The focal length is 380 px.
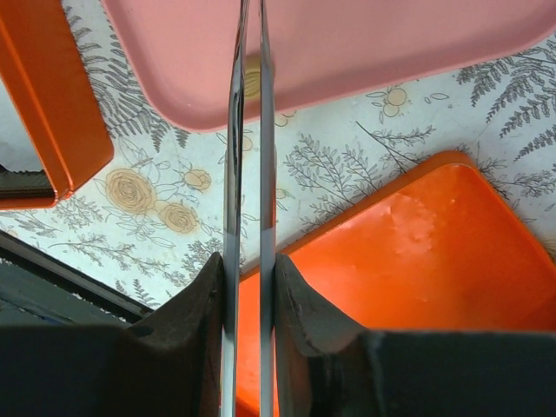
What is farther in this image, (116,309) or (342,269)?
(116,309)

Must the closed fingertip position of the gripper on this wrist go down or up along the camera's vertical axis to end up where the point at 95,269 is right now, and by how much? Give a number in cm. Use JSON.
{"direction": "down", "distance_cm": 3.5}

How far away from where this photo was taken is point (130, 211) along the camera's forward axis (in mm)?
285

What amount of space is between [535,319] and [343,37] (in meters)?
0.24

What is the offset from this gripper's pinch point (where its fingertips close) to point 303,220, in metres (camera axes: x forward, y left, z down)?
(0.117, -0.028, -0.012)

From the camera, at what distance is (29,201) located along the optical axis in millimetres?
223

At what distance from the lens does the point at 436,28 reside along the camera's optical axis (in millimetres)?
190

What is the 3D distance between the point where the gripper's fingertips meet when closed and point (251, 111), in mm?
104

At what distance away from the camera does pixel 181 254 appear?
302mm

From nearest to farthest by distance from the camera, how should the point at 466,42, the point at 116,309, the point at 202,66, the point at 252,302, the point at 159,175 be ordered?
the point at 466,42
the point at 202,66
the point at 159,175
the point at 252,302
the point at 116,309

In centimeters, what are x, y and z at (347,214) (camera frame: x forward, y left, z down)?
(25.1, -4.6, 0.4)

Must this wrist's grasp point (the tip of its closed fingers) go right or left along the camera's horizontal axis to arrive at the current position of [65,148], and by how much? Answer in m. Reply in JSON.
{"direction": "left", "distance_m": 0.112}

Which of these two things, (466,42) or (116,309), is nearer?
(466,42)

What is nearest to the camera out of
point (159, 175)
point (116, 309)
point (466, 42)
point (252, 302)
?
point (466, 42)

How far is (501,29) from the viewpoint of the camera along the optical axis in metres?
0.19

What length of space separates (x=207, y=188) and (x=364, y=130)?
112 millimetres

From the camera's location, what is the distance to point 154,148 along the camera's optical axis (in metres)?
0.25

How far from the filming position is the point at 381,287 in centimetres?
28.6

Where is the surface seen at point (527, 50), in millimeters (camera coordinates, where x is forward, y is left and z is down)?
(192, -123, -78)

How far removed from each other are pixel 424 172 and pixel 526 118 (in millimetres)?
58

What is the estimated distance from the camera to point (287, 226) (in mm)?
271

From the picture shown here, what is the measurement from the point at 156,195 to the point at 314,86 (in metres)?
0.14

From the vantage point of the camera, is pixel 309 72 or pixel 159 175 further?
pixel 159 175

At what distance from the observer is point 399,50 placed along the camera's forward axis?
197 millimetres

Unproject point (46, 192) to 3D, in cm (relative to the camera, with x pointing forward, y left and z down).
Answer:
(22.5, 14.5, -1.0)

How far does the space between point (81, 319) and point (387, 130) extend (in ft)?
1.12
